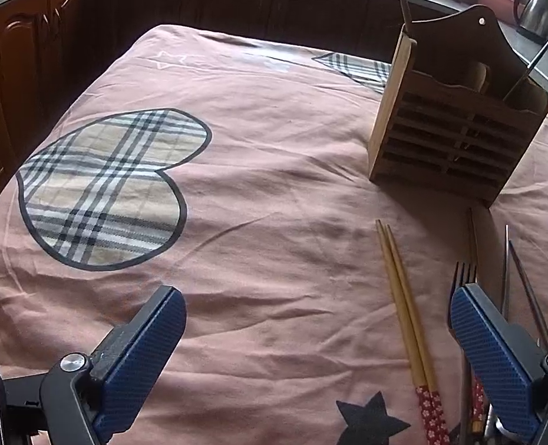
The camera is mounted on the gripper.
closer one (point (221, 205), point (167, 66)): Point (221, 205).
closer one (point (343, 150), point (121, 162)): Point (121, 162).
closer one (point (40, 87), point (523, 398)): Point (523, 398).
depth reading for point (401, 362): 8.2 inches.
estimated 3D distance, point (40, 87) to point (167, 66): 34.1 inches.
